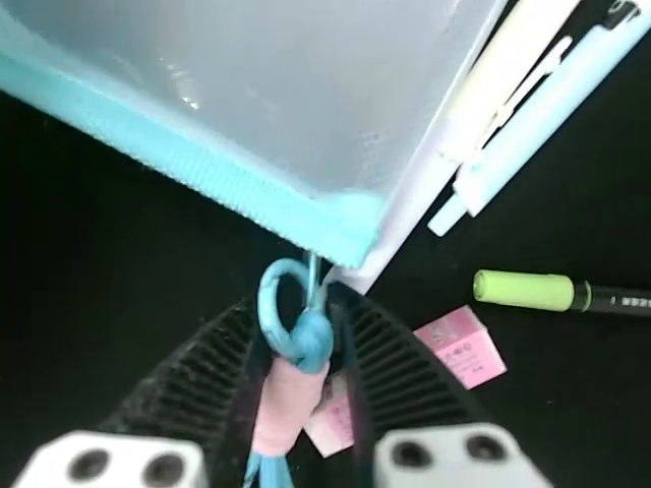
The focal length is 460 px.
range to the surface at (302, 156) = 13.0 cm.
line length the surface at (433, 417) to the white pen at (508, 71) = 8.9 cm.
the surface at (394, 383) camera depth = 9.4 cm.
